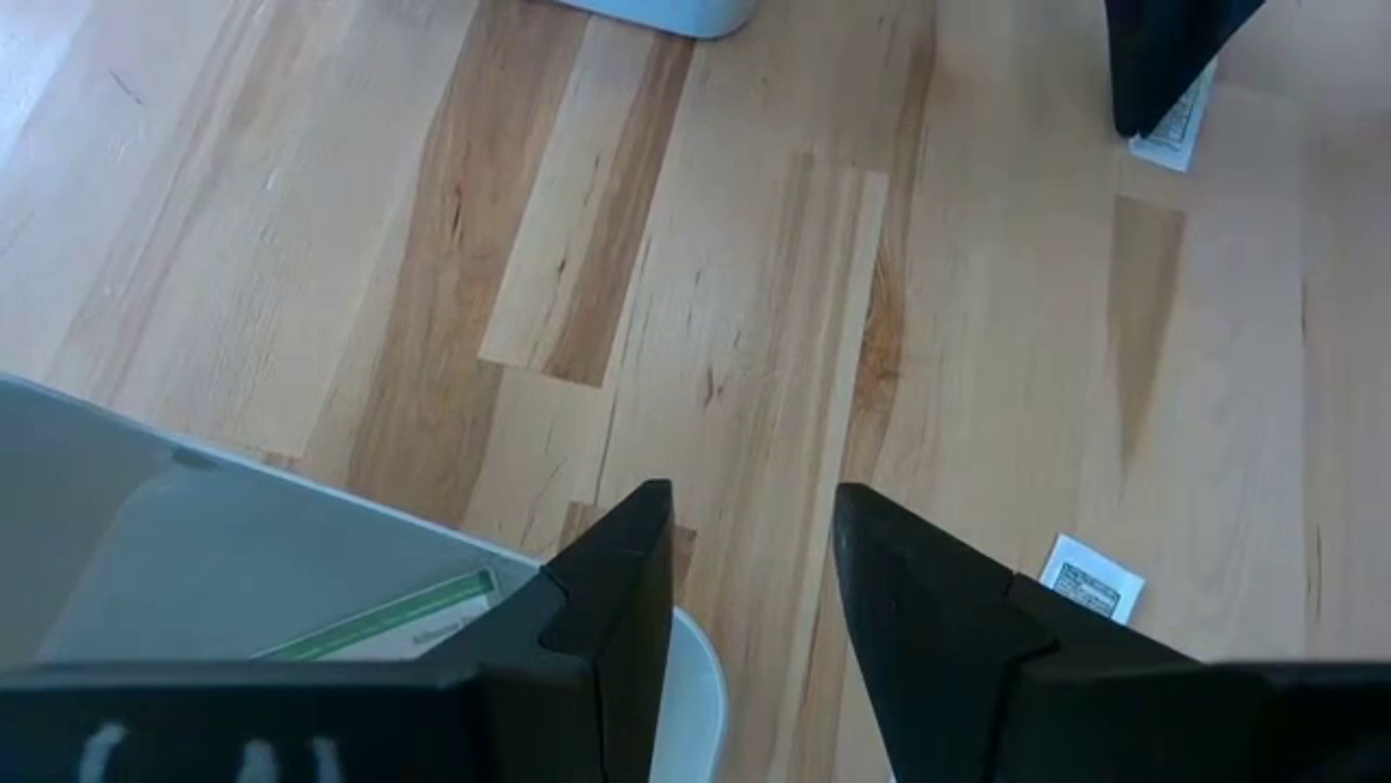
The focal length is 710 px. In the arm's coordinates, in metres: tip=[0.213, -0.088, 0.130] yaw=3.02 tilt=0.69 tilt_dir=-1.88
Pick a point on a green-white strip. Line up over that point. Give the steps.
Green-white strip: pixel (379, 620)
Where the gripper would land: (671, 581)
Offset right in the picture ≈ -0.090 m
Offset up in the picture ≈ -0.013 m
Picture right, in the arm's axes = (cos(yaw), sin(yaw)) = (cos(3.02), sin(3.02)) = (-0.993, 0.121)
Picture up, in the arm's axes = (-sin(yaw), cos(yaw)) = (-0.121, -0.993)
Move = offset right * picture right + offset up * picture up = -0.090 * (-0.993, 0.121) + (-0.013) * (-0.121, -0.993) = (0.091, 0.002) m
Goal = tip + move = (0.213, -0.088) + (0.091, 0.002) = (0.304, -0.086) m
Distance to move = sqrt(0.091^2 + 0.002^2) = 0.091 m
Lined up before the move (within 0.02 m)? 0.091 >= 0.02, so no
